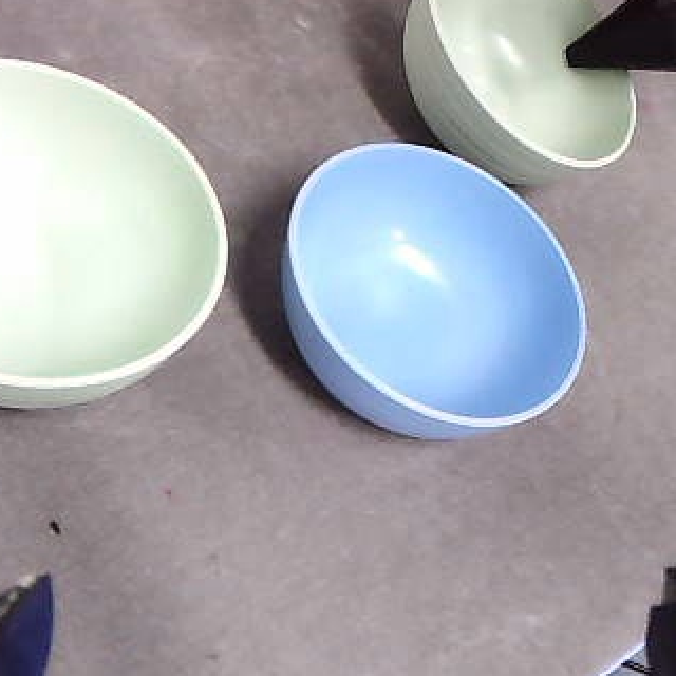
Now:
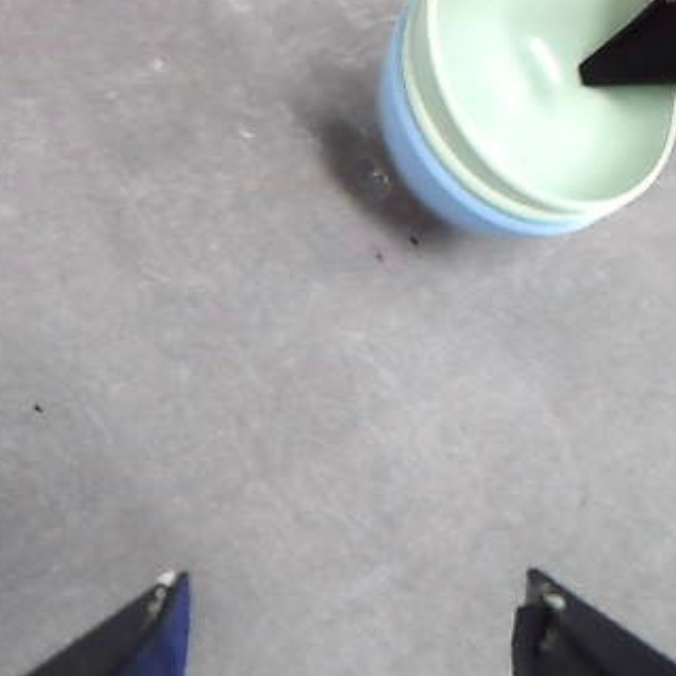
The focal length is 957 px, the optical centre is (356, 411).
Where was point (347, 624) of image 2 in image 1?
[397, 498]
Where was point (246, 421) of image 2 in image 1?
hidden
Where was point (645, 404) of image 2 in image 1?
[674, 334]
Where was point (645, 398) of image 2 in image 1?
[674, 329]
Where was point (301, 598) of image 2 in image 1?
[353, 468]
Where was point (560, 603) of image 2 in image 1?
on the gripper
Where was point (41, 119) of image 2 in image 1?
out of view
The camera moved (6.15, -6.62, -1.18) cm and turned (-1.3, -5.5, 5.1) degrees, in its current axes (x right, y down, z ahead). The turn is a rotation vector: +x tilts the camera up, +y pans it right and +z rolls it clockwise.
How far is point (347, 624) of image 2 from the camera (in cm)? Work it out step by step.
In image 1: (397, 498)
Lens distortion: small
Corrected for the turn = (397, 498) rotated by (1.3, 5.5, -5.1) degrees = (496, 469)
Disparity in y = 469 - 624 = -155 px
Pixels from centre = 469 - 411 = 58 px
Depth = (focal length * move down - pixels from centre * move ahead) / disparity = (957 * (-6.62) - 58 * (-1.18)) / (-155) = (-6335.34 - (-68.44)) / (-155) = -6266.9 / (-155) = 40.4 cm
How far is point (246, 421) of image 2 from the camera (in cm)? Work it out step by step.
In image 1: hidden, so can't triangulate
Depth by eye: about 43.8 cm
